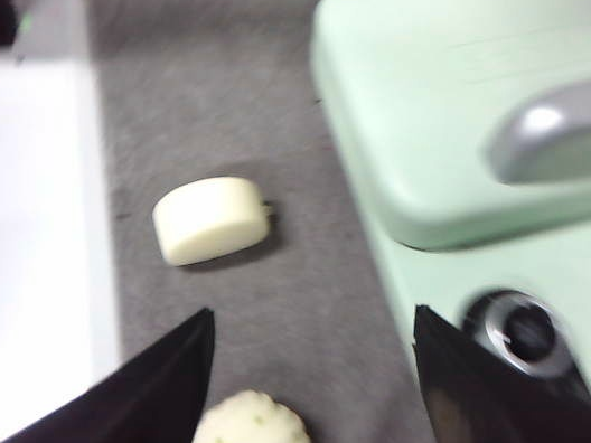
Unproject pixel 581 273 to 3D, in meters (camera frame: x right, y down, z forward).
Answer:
(0.141, 0.026, 0.246)

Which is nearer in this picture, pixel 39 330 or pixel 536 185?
pixel 536 185

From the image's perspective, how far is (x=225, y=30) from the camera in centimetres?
39.8

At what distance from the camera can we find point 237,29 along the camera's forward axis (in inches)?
15.68

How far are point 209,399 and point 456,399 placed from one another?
20.6 centimetres

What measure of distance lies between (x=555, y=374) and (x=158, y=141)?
0.274 m

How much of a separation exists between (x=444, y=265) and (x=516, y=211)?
0.042 m

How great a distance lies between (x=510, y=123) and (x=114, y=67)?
11.46 inches

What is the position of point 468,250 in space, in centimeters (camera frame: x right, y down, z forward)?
(8.6, 1.4, 25.0)

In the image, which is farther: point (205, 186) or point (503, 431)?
point (205, 186)

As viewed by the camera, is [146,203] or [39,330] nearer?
[39,330]

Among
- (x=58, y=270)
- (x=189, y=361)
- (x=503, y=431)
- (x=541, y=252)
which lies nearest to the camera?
(x=503, y=431)

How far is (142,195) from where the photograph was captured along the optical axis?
33.2cm

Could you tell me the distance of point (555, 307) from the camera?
23.8 cm

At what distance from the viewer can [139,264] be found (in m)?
0.311

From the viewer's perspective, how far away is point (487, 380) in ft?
0.279

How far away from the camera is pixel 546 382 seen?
0.222 metres

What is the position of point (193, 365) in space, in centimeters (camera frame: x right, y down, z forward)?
(-2.1, 2.9, 10.5)

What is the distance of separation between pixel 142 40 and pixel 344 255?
0.766ft

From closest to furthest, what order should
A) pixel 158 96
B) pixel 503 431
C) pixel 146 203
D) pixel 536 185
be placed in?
pixel 503 431, pixel 536 185, pixel 146 203, pixel 158 96

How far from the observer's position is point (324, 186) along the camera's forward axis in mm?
334

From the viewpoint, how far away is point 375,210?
0.253 meters

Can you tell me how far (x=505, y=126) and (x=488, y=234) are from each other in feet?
0.183
